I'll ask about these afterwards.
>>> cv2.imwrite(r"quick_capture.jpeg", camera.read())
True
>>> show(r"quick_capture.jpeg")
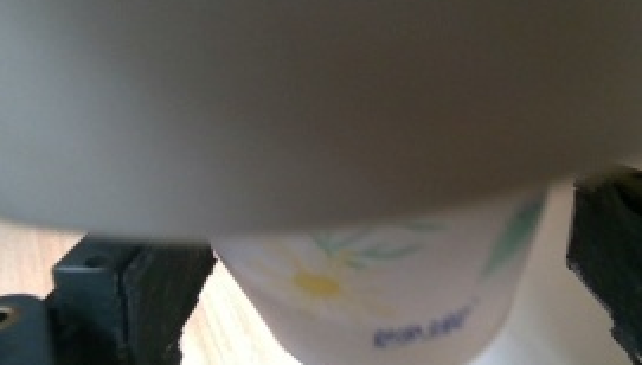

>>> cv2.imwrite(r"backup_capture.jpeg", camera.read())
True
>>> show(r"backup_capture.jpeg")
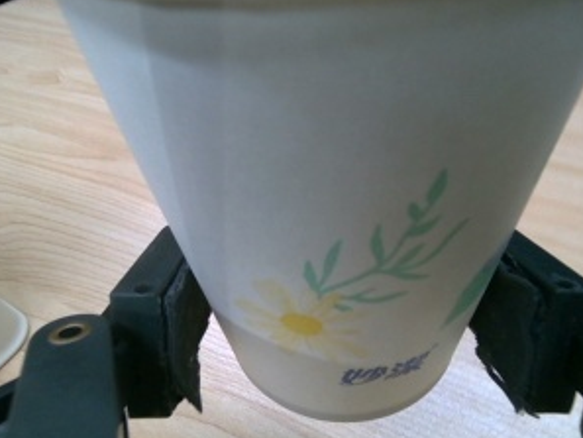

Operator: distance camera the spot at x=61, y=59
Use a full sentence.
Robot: In this image, the depth of the spot at x=61, y=59 is roughly 407mm.
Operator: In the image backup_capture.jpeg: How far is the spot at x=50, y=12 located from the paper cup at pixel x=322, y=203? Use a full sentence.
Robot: Taking depth into account, the spot at x=50, y=12 and the paper cup at pixel x=322, y=203 are 595mm apart.
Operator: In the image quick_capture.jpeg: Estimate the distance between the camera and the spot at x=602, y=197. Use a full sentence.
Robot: Along the camera's viewing axis, the spot at x=602, y=197 is 85mm out.
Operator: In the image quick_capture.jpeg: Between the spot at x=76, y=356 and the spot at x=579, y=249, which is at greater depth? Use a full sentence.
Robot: Of the spot at x=76, y=356 and the spot at x=579, y=249, the more distant from the viewpoint is the spot at x=579, y=249.
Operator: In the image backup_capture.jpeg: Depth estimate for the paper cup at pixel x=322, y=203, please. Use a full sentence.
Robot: The camera depth at the paper cup at pixel x=322, y=203 is 46mm.
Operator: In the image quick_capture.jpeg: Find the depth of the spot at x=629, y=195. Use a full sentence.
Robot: The image puts the spot at x=629, y=195 at a depth of 81mm.
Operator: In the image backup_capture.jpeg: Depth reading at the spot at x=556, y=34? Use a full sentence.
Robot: The spot at x=556, y=34 has a depth from the camera of 35mm.
